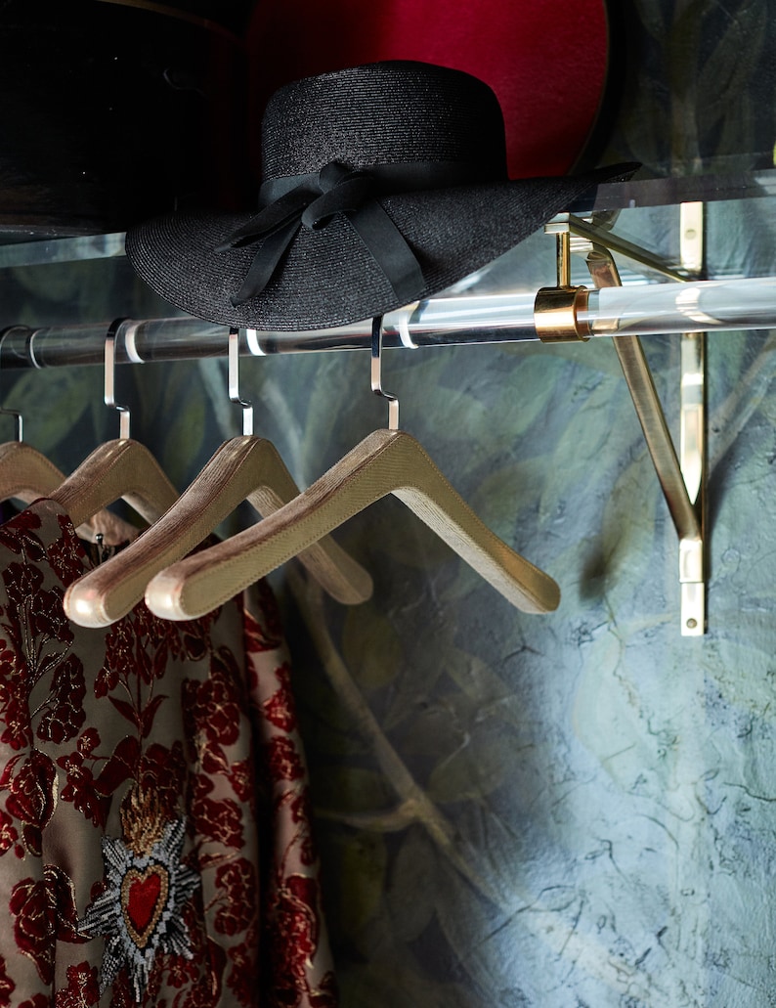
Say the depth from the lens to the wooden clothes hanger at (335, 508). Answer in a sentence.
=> From where the picture was taken, the wooden clothes hanger at (335, 508) is about 134.0 centimetres away.
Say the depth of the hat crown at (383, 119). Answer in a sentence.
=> From where the picture was taken, the hat crown at (383, 119) is about 138.7 centimetres away.
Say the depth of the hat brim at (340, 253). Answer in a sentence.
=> From where the picture was taken, the hat brim at (340, 253) is about 134.9 centimetres away.
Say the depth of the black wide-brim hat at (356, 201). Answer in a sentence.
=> From where the picture was taken, the black wide-brim hat at (356, 201) is about 132.7 centimetres away.
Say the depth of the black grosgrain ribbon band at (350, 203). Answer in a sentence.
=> From where the picture was taken, the black grosgrain ribbon band at (350, 203) is about 132.5 centimetres away.
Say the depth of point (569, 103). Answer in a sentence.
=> From where the picture was taken, point (569, 103) is about 167.2 centimetres away.
